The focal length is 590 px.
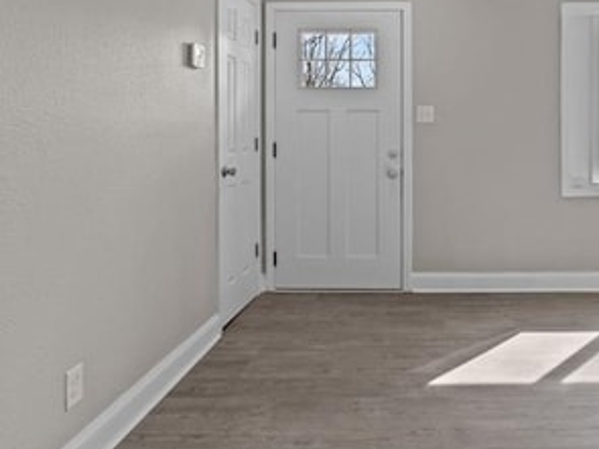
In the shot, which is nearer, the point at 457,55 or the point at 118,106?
the point at 118,106

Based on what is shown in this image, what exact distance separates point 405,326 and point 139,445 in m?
1.64

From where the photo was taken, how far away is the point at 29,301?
196 cm

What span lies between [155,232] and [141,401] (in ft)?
2.21

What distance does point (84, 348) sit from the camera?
7.43ft

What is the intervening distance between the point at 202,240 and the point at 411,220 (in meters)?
1.57

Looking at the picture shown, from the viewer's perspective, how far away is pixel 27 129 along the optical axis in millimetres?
1890

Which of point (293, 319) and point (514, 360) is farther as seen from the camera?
point (293, 319)

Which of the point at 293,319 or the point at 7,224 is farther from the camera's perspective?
the point at 293,319

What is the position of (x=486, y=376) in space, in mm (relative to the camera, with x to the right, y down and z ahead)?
(886, 716, 2767)

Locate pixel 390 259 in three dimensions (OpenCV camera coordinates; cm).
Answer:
(67, 24, 426)

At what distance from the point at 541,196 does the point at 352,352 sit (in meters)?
1.83

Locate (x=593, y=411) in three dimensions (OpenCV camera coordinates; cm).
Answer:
(121, 77, 234)

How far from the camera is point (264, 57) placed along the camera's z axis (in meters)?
4.23

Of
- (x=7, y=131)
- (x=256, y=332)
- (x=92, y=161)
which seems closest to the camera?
(x=7, y=131)

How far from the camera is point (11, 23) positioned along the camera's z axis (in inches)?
70.1

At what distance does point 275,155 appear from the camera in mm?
4309

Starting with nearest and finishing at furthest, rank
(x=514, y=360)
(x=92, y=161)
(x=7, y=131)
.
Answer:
1. (x=7, y=131)
2. (x=92, y=161)
3. (x=514, y=360)

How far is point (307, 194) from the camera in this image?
14.2ft

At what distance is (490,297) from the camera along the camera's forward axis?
402 cm

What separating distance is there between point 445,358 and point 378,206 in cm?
146

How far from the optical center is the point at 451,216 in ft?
13.6

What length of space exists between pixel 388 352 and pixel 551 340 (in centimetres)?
91
